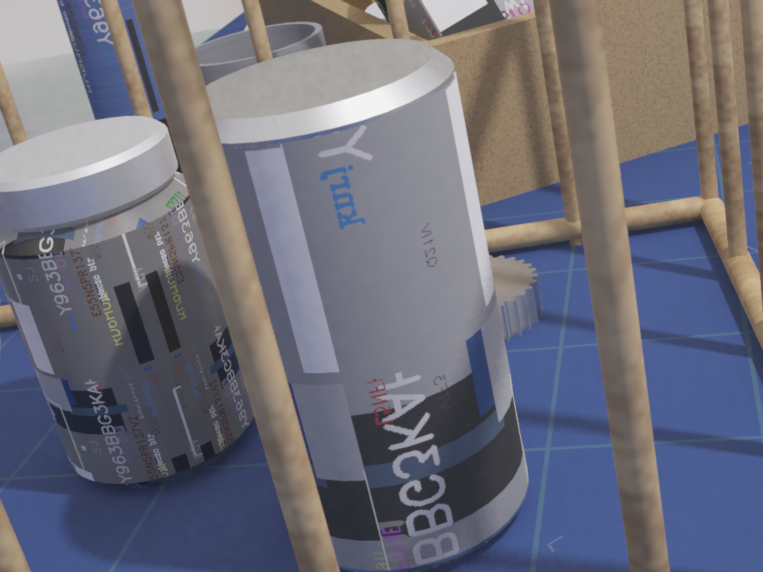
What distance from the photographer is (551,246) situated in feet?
1.461

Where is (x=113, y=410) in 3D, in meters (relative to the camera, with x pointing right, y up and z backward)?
(-0.078, -0.036, -0.327)

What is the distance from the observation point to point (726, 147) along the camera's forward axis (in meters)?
0.364

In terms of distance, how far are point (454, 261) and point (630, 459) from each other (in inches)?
3.81

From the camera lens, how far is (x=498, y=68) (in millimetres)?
479

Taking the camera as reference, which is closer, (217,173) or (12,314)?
(217,173)

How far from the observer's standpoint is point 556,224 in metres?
0.438

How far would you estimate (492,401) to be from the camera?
0.274 meters

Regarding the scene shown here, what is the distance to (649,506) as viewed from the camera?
0.554ft

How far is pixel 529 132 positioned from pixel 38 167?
0.245 metres

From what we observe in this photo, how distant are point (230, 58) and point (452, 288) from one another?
0.307 m

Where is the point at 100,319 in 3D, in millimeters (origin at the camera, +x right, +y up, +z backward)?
(-78, -9, -314)

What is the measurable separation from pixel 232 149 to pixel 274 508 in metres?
0.125

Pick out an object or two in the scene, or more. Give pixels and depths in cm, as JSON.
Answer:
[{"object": "jar", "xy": [118, 302], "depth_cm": 31.4}]

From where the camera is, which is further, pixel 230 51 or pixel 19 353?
pixel 230 51

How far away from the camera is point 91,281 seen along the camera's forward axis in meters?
0.310

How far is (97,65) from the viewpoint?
1.922 feet
